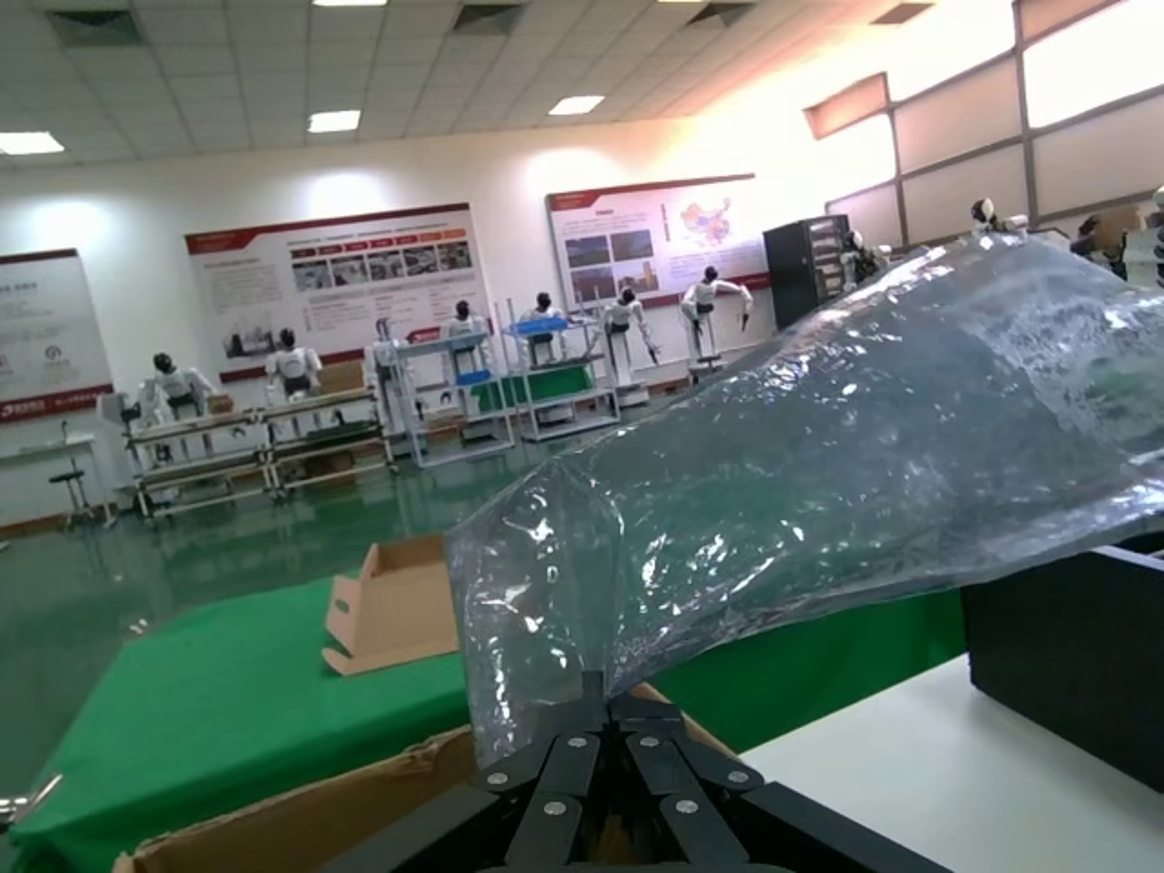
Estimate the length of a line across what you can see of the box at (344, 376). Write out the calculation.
Physical size ≈ 40.7 cm
Edge pixels: (319, 381), (362, 373)
Size in the image = √((362 − 319)² + (381 − 373)²) = 44 px
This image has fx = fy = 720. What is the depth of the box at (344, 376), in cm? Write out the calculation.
Depth = focal length × physical size / size in the image = 720 × 40.7 / 44 = 666.0 cm
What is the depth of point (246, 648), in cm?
101.0
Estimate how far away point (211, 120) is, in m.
6.694
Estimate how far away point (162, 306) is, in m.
7.296
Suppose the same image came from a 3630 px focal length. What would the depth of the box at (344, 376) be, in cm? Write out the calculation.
Depth = focal length × physical size / size in the image = 3630 × 40.7 / 44 = 3357.8 cm
